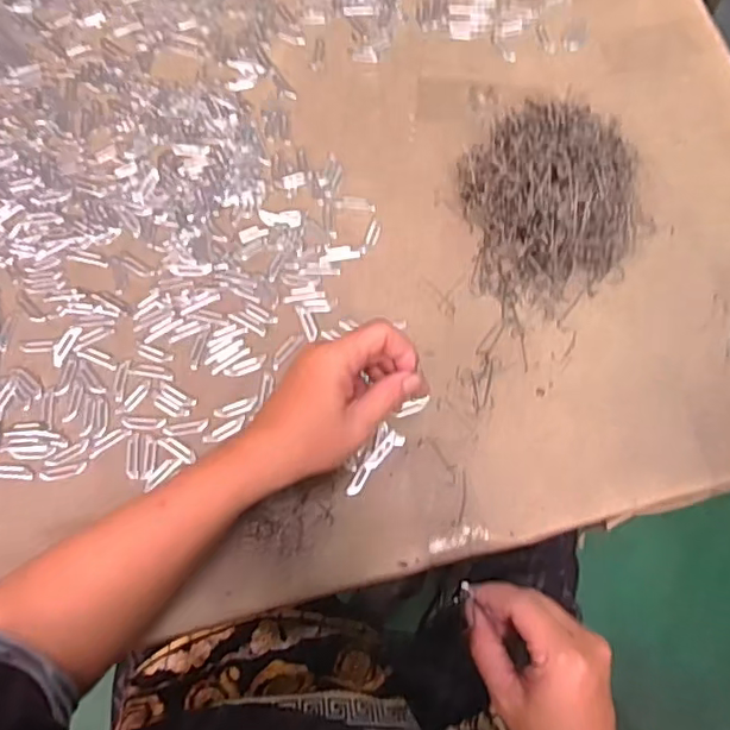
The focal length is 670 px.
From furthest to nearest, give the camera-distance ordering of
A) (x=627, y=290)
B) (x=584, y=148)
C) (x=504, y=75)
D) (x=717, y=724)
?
1. (x=717, y=724)
2. (x=504, y=75)
3. (x=627, y=290)
4. (x=584, y=148)

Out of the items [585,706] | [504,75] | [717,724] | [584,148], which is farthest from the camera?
[717,724]

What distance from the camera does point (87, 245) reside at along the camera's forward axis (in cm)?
57.8

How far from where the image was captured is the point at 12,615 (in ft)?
1.176

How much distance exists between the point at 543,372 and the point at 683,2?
412 millimetres

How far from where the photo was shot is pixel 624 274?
1.893ft

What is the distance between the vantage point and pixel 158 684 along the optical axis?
53.3 centimetres

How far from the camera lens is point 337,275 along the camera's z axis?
1.879ft

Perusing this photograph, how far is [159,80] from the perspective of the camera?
0.632m

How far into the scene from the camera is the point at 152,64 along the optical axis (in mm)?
639

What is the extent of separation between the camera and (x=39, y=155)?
607mm

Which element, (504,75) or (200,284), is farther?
(504,75)

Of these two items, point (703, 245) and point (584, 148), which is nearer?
point (584, 148)

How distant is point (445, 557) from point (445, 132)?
377mm

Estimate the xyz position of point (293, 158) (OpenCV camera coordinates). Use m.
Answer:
(-0.065, -0.188, 0.606)

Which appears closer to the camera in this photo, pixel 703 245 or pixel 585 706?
pixel 585 706

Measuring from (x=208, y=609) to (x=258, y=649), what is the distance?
2.72 inches

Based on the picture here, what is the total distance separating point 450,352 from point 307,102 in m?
0.280

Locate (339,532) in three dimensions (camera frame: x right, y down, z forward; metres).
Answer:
(-0.019, 0.127, 0.506)

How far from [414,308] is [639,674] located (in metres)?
1.024

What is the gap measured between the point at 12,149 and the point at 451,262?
1.350ft

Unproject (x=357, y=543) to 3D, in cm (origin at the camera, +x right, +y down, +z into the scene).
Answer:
(-0.6, 13.5, 50.2)

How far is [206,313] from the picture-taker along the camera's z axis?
0.556 meters
